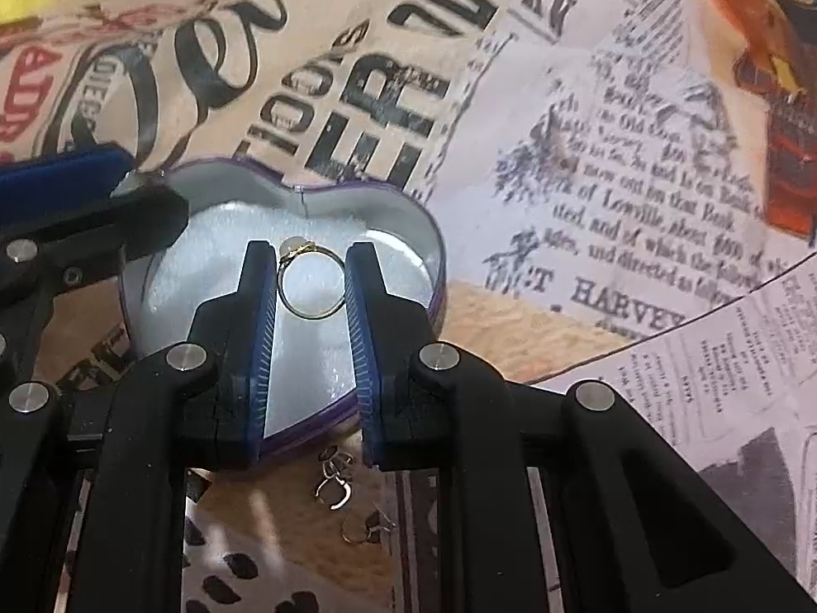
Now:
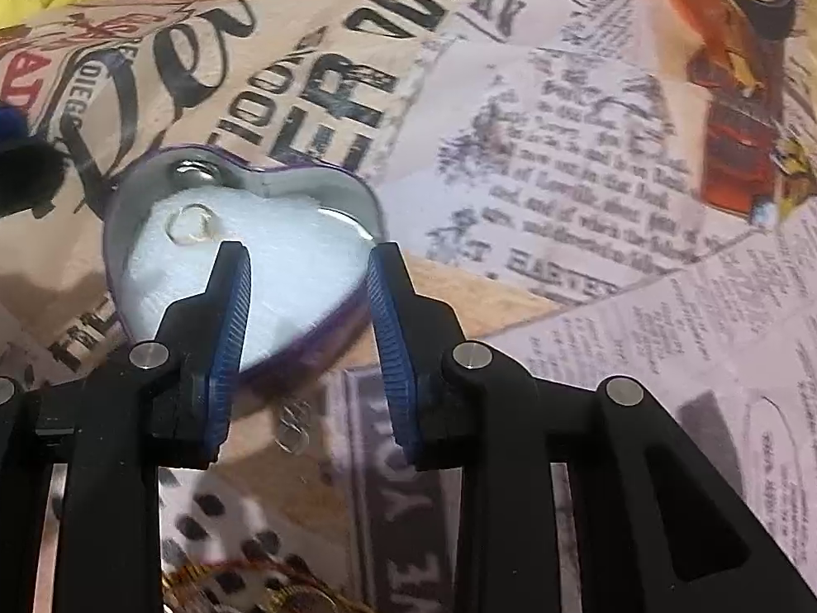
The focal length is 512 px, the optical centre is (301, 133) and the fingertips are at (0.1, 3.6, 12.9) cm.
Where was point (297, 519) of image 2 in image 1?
[337, 578]
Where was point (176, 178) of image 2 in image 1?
[203, 194]
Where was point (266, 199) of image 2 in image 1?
[306, 219]
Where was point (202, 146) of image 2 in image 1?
[231, 158]
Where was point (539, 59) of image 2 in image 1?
[600, 64]
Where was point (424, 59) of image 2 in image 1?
[477, 60]
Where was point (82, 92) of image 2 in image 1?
[95, 91]
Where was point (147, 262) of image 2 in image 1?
[170, 291]
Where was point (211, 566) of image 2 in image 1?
out of view
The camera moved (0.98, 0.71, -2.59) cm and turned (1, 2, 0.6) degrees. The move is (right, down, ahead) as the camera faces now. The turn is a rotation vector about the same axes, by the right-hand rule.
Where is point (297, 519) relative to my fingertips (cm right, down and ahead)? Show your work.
Same point in image 1: (337, 578)
Lens distortion: too large to triangulate
Estimated depth ≈ 12.9 cm
Right of the camera ≈ -0.1 cm
Down from the camera ≈ 12.3 cm
Offset = (right, down, depth) - fingertips = (-0.1, 12.3, 12.9) - (0.1, 3.6, 12.9) = (-0.2, 8.7, 0.0) cm
Would the fingertips close on that exact spot? no
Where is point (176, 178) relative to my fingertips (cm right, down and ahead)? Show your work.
Same point in image 1: (203, 194)
Lens distortion: small
With the camera's turn undone = (203, 194) rotated by (-1, -2, -0.6) degrees = (185, 205)
Parallax in y = 205 - 178 = 27 px
Pixels from centre = 205 - 133 = 72 px
Depth = (focal length × move down - pixels from centre × move ahead) / parallax = (512 × 0.71 - 72 × (-2.59)) / 27 = (363.52 - (-186.48)) / 27 = 550 / 27 = 20.4 cm
Right of the camera = (x - centre x) × depth / focal length = (176 - 301) × 20.4 / 512 = -5.0 cm
Down from the camera = (y - centre y) × depth / focal length = (178 - 133) × 20.4 / 512 = 1.8 cm
Offset = (right, down, depth) - fingertips = (-5.0, 1.8, 20.4) - (0.1, 3.6, 12.9) = (-5.1, -1.8, 7.5) cm
Would the fingertips close on that exact spot? no
